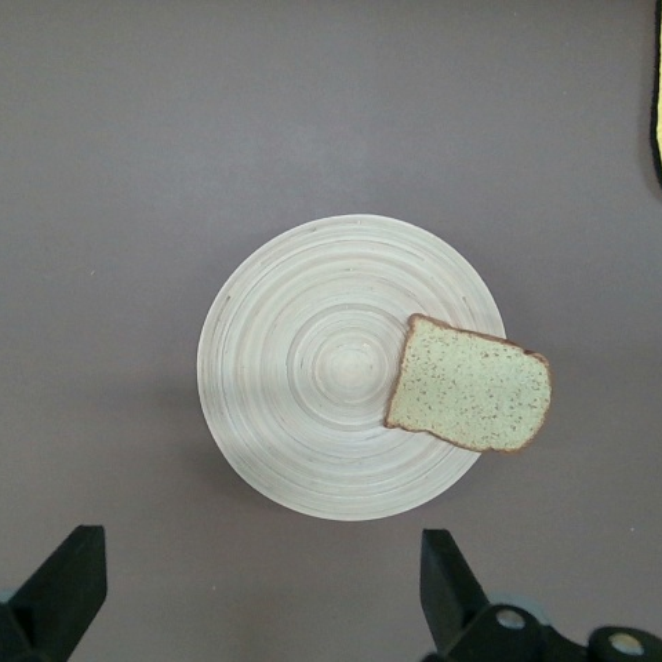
* **can see the bread:** Y
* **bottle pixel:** can't see any bottle
* **lateral correction for the plate near <295, 400>:** 6 millimetres right
